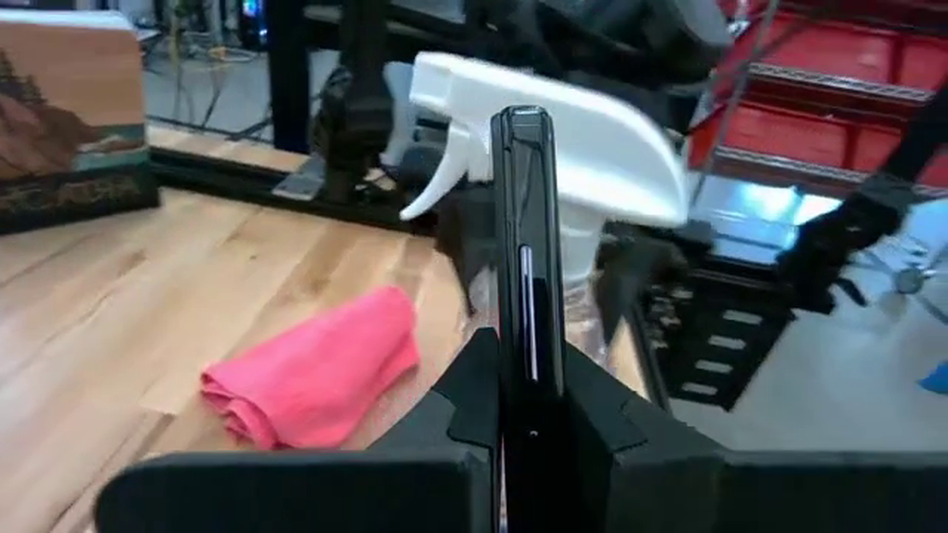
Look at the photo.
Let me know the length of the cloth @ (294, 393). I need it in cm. 15.3 cm
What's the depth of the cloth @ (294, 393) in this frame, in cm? 32.9 cm
